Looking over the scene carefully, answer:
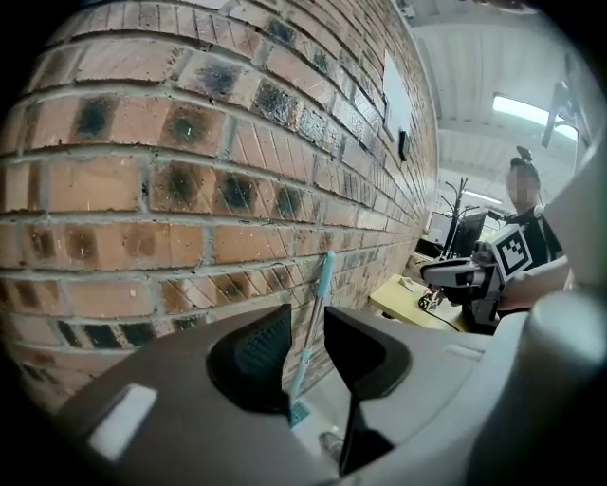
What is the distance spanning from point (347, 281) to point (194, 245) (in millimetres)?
407

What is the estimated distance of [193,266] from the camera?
0.441ft

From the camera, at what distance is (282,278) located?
0.763 feet

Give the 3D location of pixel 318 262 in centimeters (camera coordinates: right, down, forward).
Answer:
(2.6, 4.7, 28.6)

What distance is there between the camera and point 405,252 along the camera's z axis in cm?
116.9

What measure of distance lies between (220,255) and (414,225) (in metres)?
1.49

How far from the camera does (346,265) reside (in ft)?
1.25

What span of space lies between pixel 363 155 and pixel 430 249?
2.48m

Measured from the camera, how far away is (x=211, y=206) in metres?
0.13

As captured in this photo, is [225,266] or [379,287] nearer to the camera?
[225,266]

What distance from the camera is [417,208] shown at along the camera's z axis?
999 millimetres

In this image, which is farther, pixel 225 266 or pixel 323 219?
pixel 323 219

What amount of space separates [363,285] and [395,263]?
0.55 metres

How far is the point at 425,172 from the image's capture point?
3.032ft

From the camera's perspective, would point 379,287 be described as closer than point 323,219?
No

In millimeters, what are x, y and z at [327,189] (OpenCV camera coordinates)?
(38, -85, 235)

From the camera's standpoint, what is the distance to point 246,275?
18.5 cm

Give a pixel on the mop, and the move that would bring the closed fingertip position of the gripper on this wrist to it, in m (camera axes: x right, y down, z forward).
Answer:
(322, 278), offset (0.029, 0.028, 0.177)
